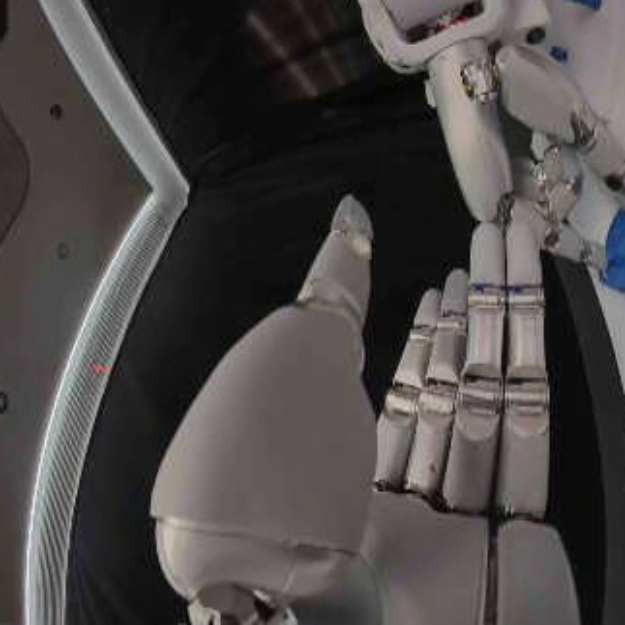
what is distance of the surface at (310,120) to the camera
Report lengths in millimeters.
About 1387mm.
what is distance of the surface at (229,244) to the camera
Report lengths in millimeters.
About 1226mm.
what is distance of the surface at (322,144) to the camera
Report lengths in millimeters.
About 1363mm.
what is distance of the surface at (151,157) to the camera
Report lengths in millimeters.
About 1399mm.
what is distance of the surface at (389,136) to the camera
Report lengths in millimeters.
About 1208mm.
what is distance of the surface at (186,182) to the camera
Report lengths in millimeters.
About 1634mm.
